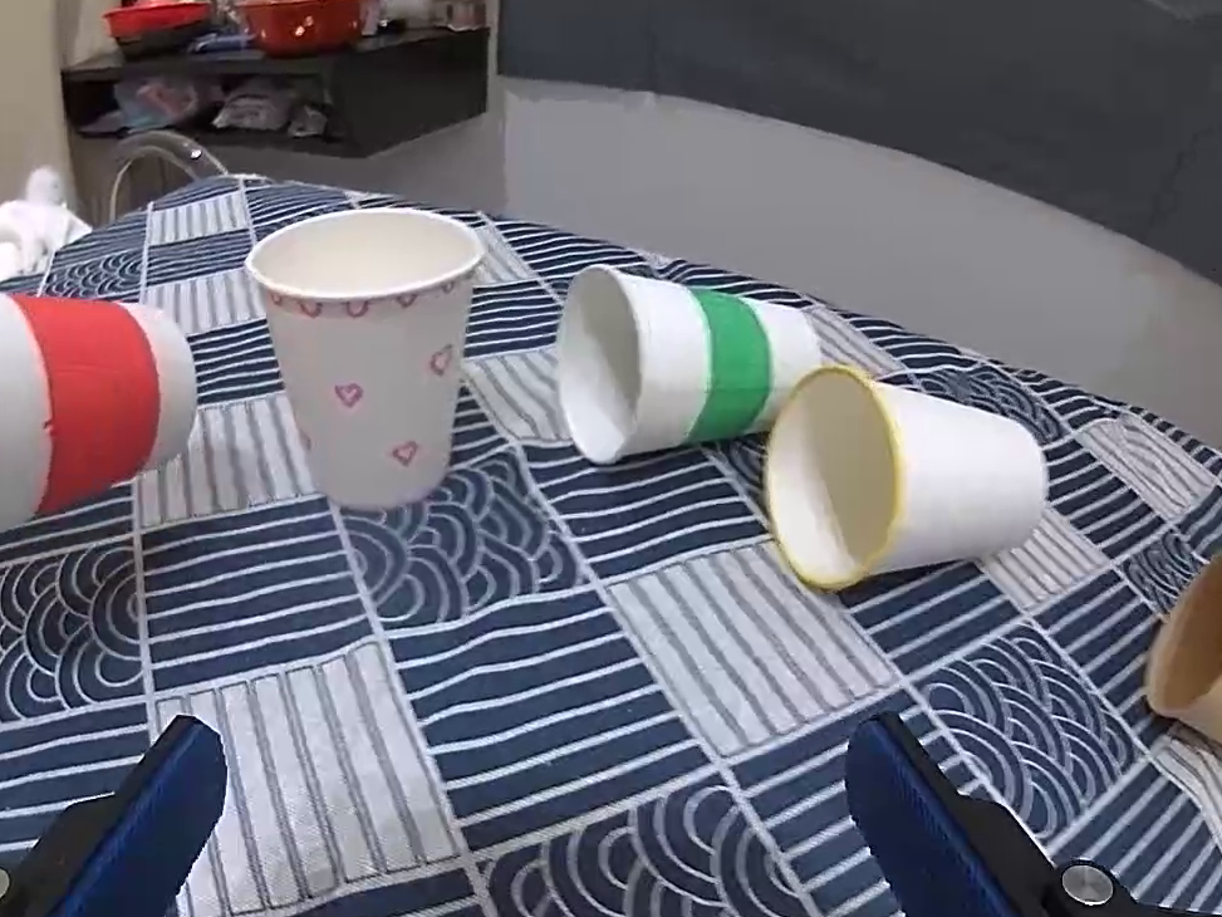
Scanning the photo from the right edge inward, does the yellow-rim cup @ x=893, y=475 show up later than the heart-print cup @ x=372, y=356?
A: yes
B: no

B

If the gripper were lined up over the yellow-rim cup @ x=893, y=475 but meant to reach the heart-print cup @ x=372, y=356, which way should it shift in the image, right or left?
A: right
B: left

B

